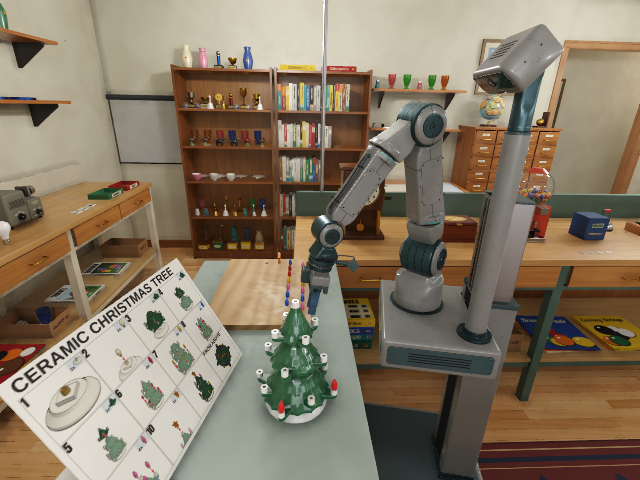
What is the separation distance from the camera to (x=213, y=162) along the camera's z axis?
3466 mm

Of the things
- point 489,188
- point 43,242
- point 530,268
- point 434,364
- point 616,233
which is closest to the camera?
point 434,364

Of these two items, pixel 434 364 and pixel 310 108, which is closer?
pixel 434 364

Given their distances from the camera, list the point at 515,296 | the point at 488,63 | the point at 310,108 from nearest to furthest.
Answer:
the point at 488,63 → the point at 515,296 → the point at 310,108

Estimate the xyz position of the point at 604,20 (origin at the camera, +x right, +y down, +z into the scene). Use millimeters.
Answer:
(2623, -2024, 3178)

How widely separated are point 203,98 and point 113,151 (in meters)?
1.055

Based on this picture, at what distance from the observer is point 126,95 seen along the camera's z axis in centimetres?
319.2

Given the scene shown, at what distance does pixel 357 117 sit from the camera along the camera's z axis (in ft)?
11.052

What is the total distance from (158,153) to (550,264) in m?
3.364

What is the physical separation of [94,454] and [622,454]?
215.8cm

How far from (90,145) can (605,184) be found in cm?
628.6

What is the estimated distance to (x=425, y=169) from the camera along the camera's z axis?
0.870 m

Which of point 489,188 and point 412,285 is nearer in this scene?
point 412,285

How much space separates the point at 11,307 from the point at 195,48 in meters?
2.492

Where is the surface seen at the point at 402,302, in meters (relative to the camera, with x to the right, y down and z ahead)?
(0.249, 0.189, 1.040)

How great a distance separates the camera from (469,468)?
1.203 m

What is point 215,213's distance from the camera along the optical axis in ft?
11.157

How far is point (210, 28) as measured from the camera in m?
3.067

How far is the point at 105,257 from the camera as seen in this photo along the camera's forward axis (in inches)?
111.90

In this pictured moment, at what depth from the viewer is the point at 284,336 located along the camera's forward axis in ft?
2.243

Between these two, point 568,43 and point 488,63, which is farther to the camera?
point 568,43

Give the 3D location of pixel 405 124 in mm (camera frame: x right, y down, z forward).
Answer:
(201, -272, 812)

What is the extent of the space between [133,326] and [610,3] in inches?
177.96
